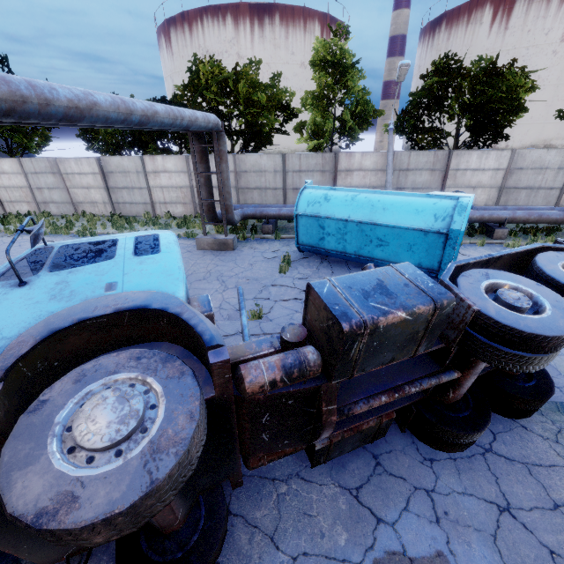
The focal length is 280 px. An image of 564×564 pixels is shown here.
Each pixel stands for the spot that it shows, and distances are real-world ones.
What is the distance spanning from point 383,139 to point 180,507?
250 feet

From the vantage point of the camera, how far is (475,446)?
14.9 feet

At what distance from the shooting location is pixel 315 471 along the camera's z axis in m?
4.27

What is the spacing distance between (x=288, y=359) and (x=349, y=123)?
20.0 metres

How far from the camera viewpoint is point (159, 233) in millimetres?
4188

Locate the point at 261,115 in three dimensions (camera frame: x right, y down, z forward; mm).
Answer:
(-1238, -9931, 16859)

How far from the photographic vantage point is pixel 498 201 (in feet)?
49.9

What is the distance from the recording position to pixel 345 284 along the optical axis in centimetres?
307

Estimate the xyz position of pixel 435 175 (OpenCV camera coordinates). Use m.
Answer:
(8.27, -5.71, 15.17)

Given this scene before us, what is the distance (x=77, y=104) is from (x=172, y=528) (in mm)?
6385

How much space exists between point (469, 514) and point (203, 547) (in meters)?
3.43

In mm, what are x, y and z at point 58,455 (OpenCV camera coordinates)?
(-1440, 1117, 1818)

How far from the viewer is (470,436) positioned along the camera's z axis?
4145mm

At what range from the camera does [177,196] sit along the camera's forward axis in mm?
17828

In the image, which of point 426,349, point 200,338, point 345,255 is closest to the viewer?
point 200,338

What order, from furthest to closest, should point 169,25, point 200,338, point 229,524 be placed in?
1. point 169,25
2. point 229,524
3. point 200,338

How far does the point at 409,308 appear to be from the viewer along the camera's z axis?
2801 millimetres

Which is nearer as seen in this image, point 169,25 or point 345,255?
point 345,255

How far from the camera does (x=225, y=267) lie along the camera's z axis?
11.1 metres

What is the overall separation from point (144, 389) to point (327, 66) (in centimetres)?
2345

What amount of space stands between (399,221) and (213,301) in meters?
6.32

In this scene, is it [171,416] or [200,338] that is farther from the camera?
[200,338]

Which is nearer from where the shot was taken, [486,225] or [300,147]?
[486,225]
